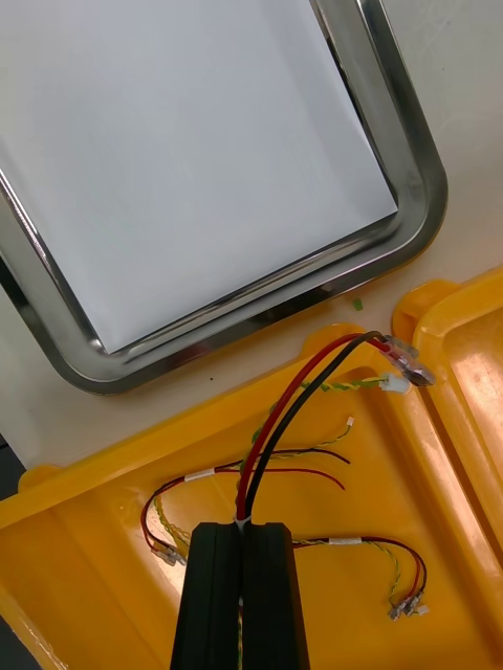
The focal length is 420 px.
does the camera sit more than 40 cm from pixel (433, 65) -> No
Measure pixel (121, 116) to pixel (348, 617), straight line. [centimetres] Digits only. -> 40.1
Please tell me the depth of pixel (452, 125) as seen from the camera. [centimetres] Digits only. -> 23.7
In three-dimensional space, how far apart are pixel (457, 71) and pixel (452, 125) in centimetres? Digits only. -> 2.7
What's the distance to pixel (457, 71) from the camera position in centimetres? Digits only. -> 23.0
